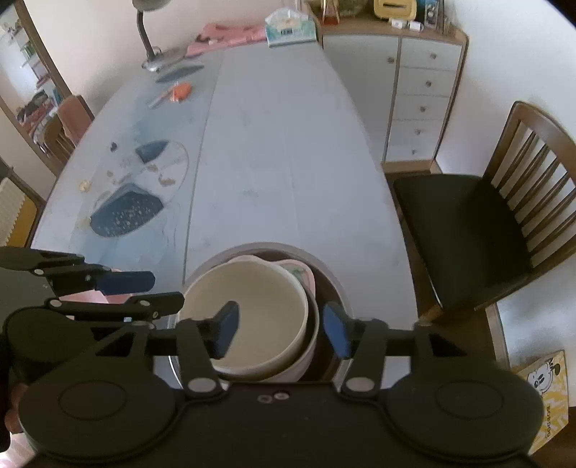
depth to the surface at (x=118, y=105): 70.2 cm
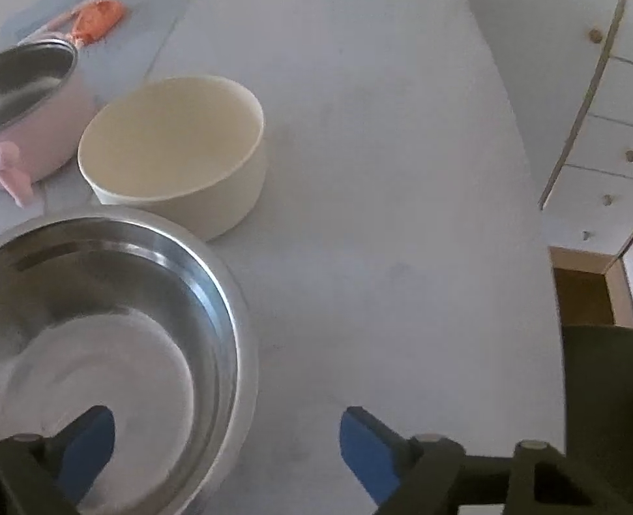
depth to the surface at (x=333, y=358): 25.2 cm
